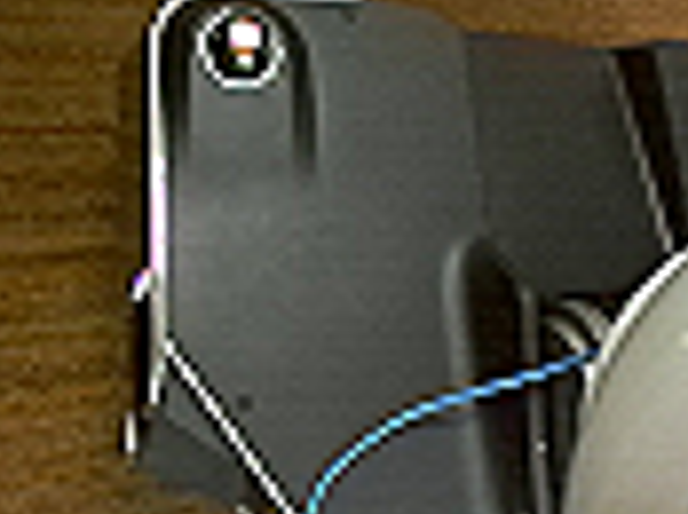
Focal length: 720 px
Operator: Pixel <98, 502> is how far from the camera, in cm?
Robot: 61.5 centimeters.
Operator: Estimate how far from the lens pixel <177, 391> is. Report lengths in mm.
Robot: 438 millimeters.
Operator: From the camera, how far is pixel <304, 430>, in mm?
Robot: 439 millimeters.
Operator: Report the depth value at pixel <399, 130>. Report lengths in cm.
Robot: 51.0 centimeters.
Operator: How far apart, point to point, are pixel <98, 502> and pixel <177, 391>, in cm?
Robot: 23.5 centimeters.
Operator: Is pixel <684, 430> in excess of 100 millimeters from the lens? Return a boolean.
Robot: True
